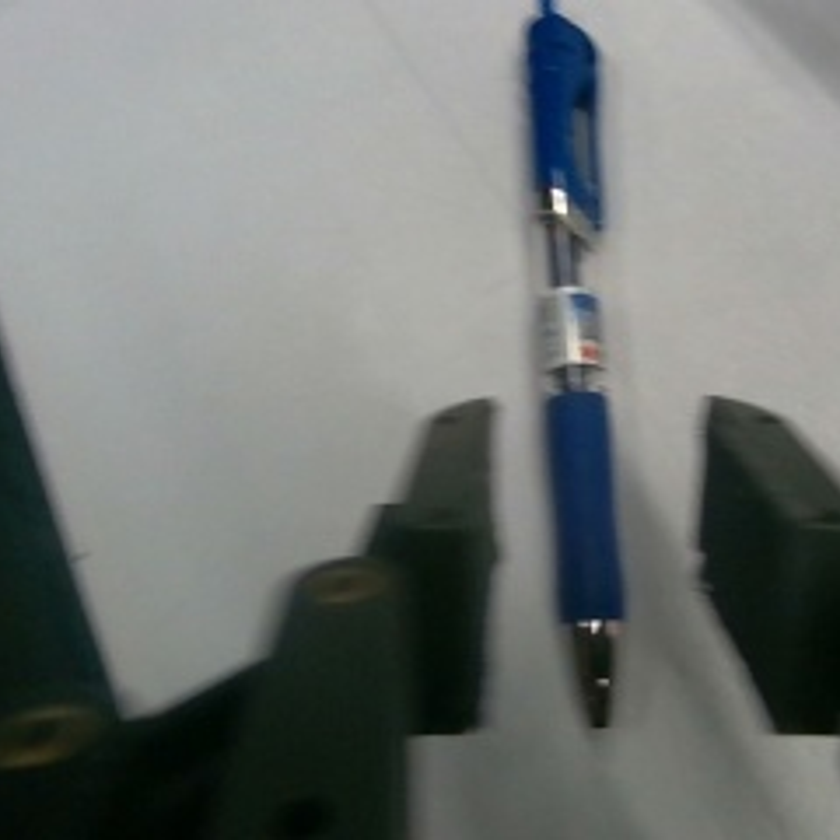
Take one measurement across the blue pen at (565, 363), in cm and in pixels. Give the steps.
True span ≈ 1.1 cm
Edge pixels: (542, 365), (602, 362)
Span in the image = sqrt((602 - 542)^2 + (365 - 362)^2) = 60 px
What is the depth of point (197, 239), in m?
0.165
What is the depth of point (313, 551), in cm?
14.0
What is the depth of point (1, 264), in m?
0.169
